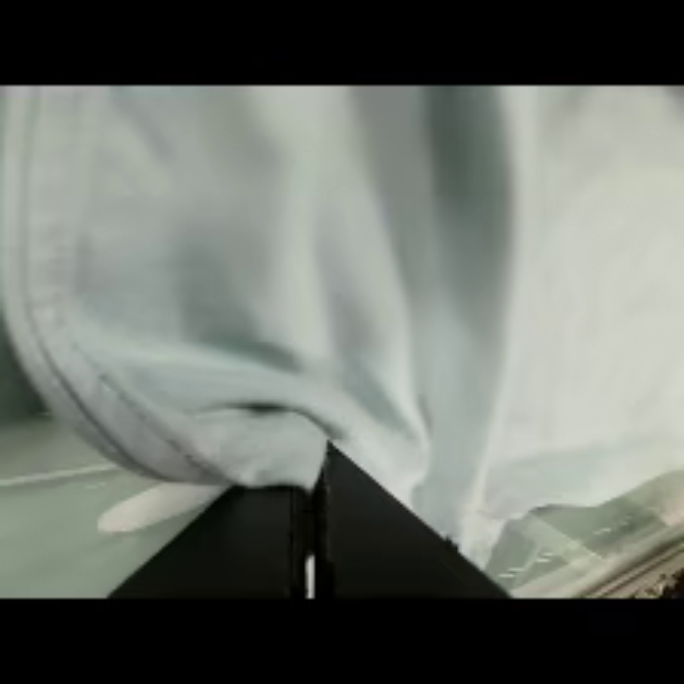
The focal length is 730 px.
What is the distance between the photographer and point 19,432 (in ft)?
0.49

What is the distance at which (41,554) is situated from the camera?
171 millimetres

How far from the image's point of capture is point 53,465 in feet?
0.52

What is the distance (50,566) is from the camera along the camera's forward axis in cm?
17.5

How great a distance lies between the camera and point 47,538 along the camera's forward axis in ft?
0.56

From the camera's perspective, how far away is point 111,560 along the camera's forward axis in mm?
186

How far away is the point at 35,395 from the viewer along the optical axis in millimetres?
145

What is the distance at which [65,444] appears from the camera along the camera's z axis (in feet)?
0.52

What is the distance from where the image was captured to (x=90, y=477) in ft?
0.55
